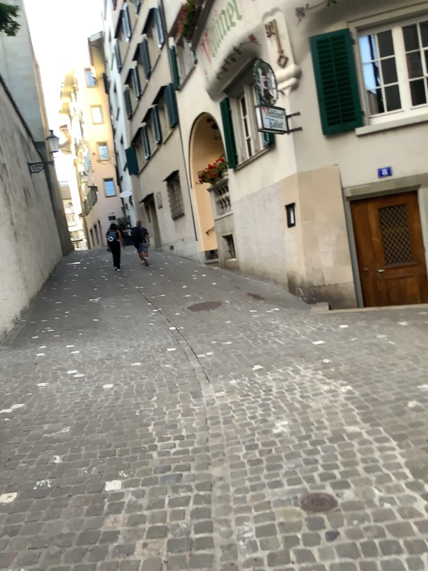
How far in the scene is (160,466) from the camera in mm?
2846

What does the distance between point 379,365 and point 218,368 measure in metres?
1.54

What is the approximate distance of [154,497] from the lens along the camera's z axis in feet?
8.22

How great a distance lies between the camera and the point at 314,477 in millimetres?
2475

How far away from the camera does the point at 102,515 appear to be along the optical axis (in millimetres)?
2385

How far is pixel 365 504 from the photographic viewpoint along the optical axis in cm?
217

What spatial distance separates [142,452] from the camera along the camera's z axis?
306 cm

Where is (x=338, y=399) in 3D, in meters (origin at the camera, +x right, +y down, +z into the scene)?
(0.94, 0.90, 3.55)

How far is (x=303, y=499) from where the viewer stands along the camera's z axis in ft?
7.45

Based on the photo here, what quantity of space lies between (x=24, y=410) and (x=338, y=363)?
288 centimetres

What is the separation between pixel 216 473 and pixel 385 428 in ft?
3.58

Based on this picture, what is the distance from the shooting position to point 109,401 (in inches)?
165

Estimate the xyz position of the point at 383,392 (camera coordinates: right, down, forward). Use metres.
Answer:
(1.28, 0.85, 3.57)

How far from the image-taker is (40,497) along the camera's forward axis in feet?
8.52

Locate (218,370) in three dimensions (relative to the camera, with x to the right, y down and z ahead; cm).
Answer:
(5, 91, 474)

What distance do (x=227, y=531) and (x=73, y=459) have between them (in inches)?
50.9
